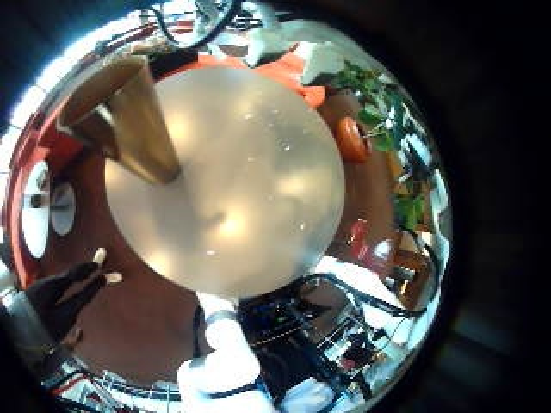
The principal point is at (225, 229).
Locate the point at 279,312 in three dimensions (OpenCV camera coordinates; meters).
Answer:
(0.230, 0.340, 0.441)

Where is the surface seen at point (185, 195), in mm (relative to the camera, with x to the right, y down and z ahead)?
(-98, -87, 318)

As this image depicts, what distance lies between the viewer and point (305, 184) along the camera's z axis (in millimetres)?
375

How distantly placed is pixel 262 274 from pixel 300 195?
0.28m

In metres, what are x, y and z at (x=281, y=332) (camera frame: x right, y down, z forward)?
(0.190, 0.340, 0.323)

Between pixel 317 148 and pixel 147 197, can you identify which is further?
pixel 317 148

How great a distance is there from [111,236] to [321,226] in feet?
5.00

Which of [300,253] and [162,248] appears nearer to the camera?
[162,248]

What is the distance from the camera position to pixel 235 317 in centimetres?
31.3

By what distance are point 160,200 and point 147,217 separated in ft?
0.19

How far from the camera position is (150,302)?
1056 mm

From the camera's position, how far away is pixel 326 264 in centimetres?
40.4

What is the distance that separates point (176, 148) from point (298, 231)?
0.45 meters

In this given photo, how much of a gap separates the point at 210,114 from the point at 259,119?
0.15 metres

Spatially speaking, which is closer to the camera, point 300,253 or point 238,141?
point 238,141

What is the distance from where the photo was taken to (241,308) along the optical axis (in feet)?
1.56

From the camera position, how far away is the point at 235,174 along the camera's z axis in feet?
1.09

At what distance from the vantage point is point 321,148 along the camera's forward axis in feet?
1.23

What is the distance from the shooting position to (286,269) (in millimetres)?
396

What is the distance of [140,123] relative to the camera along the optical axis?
0.10 metres

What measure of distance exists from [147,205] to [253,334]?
538mm
